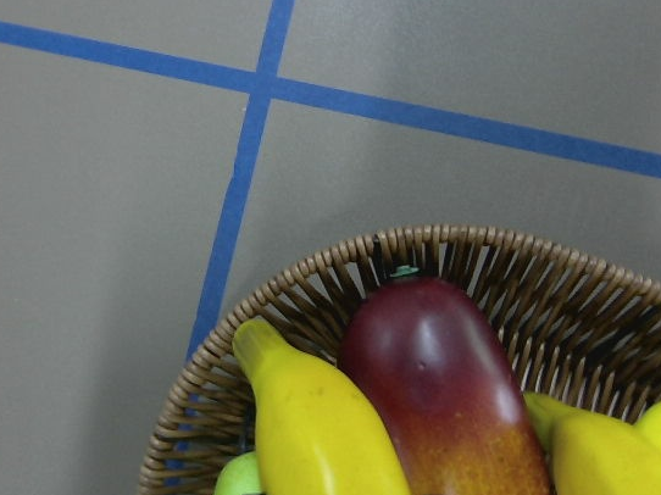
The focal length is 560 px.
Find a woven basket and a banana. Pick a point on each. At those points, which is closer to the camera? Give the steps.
Woven basket: at (592, 333), depth: about 21.9 cm
Banana: at (323, 445), depth: about 14.5 cm
Compare the depths: 14.5 < 21.9
Answer: banana
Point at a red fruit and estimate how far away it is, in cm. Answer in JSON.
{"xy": [421, 349], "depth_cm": 18.8}
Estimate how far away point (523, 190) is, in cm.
24.5
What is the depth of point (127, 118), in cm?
26.3
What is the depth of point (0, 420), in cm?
26.0
